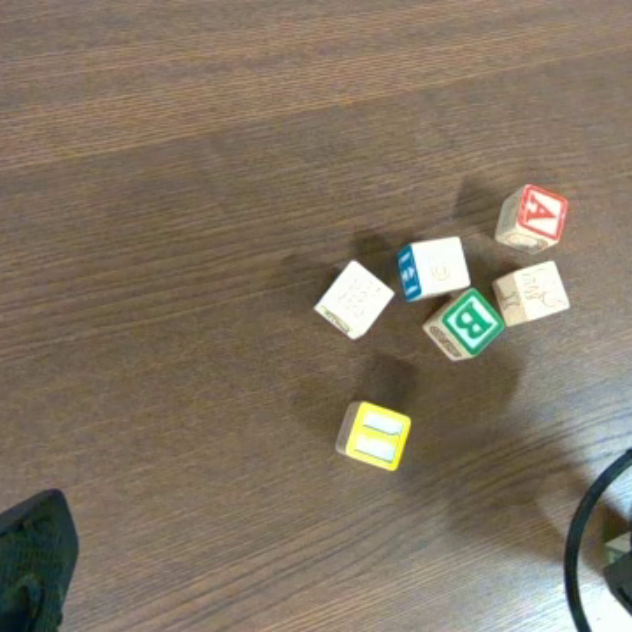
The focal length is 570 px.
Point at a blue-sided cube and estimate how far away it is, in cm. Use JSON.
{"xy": [436, 269], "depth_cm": 33.0}
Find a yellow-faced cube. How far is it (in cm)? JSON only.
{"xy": [374, 434], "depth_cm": 30.7}
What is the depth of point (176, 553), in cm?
30.3
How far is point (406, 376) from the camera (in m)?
0.35
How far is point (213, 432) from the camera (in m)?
0.32
